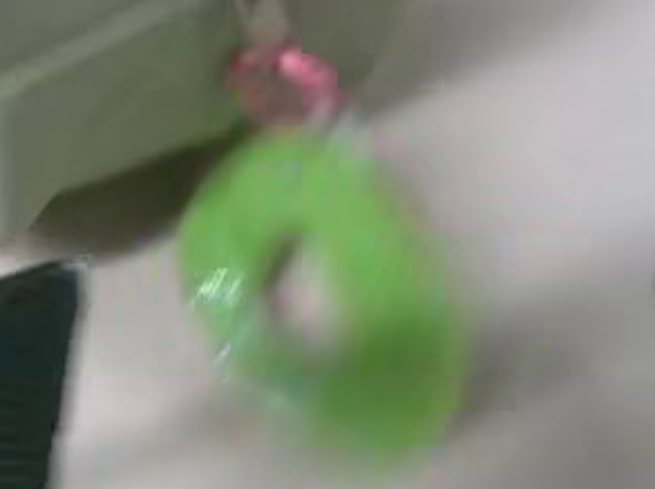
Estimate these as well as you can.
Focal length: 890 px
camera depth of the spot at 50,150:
0.153 metres.
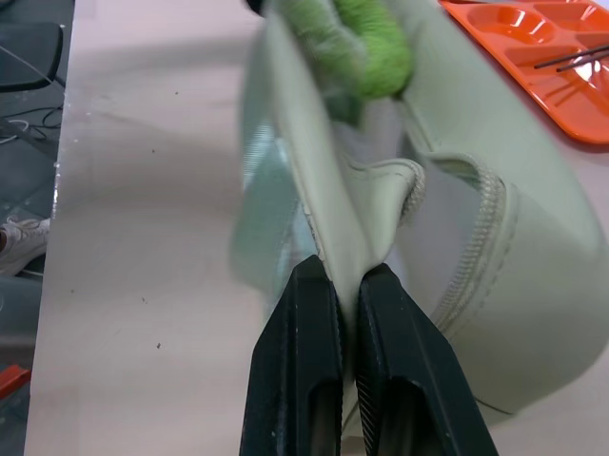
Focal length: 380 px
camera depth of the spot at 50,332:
0.219 metres.
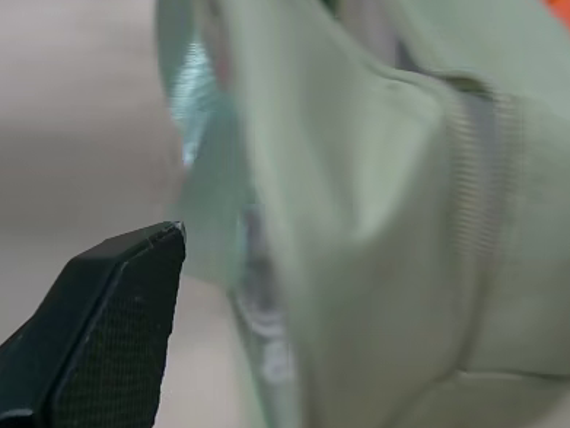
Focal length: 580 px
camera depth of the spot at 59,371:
0.063 metres.
